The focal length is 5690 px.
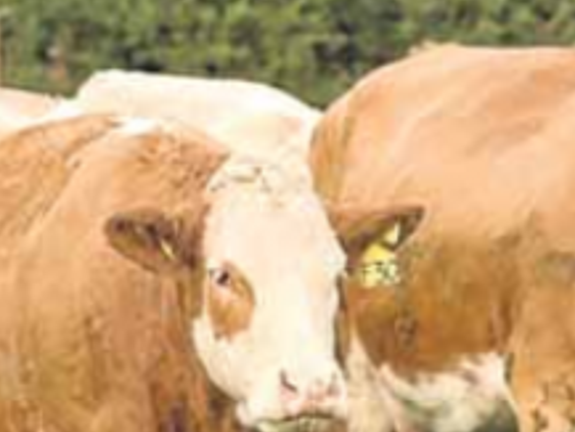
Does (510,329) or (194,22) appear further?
(194,22)

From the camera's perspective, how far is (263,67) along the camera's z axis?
48.5 meters

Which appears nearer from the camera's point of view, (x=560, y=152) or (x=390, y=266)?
(x=390, y=266)

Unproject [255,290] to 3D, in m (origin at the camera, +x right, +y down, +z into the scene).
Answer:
(-0.09, 0.20, 15.43)

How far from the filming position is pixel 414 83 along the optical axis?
2236 cm

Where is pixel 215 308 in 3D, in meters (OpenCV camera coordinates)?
(-0.20, 0.25, 15.63)

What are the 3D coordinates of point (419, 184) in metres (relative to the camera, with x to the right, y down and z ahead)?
(0.48, -0.12, 20.71)

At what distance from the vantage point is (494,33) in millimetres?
47767

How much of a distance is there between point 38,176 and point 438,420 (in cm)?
281

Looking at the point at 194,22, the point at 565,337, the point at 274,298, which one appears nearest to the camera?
the point at 274,298

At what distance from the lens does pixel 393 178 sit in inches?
831

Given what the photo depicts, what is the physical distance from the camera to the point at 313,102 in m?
48.6

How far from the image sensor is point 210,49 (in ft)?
157

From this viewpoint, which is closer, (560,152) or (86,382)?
(86,382)

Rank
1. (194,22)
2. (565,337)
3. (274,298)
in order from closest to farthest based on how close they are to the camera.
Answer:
(274,298)
(565,337)
(194,22)

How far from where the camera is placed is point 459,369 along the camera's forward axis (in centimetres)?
1991

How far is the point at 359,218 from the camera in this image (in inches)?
632

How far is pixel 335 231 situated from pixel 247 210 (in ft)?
1.43

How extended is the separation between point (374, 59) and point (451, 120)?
28.1 metres

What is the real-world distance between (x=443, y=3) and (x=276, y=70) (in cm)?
157

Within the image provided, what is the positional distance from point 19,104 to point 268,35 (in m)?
19.8

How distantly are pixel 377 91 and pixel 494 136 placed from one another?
2236 mm

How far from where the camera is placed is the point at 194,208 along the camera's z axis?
1601 centimetres
